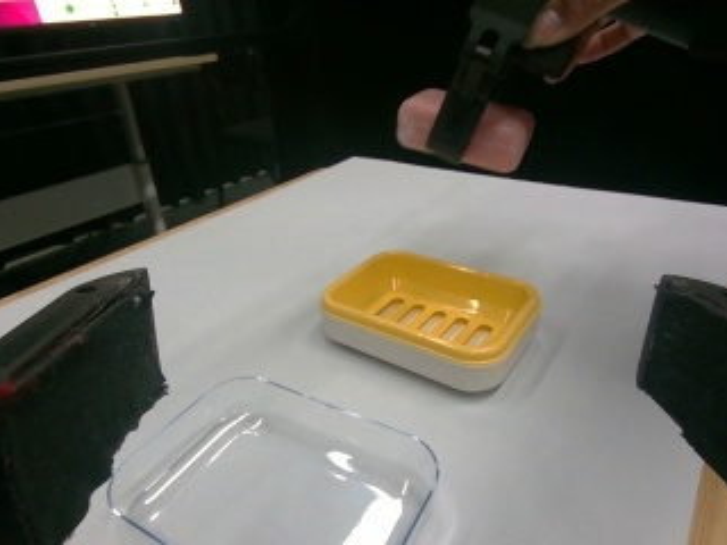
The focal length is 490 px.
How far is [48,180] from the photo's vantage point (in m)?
1.863

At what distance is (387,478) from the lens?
0.244 metres

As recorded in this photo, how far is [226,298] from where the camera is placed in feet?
1.345

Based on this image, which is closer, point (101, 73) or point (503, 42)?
point (503, 42)

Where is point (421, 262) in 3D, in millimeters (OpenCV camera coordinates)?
(43, -8, 372)

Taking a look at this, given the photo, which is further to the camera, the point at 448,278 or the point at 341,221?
the point at 341,221

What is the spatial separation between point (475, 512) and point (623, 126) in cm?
79.3

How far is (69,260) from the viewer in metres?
2.068

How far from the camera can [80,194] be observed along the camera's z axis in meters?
1.634

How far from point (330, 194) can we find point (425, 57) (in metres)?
0.549

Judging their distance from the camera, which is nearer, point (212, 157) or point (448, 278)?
point (448, 278)

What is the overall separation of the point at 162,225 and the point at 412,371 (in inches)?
69.55

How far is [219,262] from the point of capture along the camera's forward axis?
47.3 centimetres

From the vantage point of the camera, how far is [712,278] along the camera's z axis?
1.295 feet

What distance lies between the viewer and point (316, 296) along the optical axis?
1.325 ft

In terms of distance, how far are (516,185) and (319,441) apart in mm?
465

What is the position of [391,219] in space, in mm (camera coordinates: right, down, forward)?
(31, -59, 546)

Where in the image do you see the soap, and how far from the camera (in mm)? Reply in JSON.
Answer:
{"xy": [500, 137], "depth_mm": 286}

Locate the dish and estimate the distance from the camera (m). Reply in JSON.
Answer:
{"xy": [432, 312], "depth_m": 0.357}
